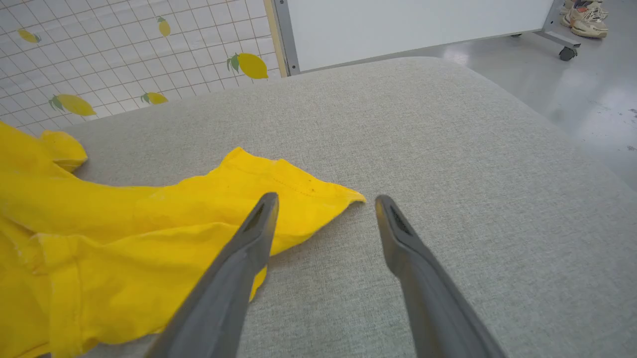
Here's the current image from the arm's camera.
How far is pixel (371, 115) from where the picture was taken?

10.3 inches

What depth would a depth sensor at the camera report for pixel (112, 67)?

28.1 inches

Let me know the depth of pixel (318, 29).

36.0 inches

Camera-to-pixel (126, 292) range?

5.7 inches

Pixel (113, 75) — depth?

28.7 inches

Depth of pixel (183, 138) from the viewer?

10.3 inches

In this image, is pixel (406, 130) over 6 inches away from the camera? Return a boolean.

true

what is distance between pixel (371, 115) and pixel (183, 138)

8.0 inches

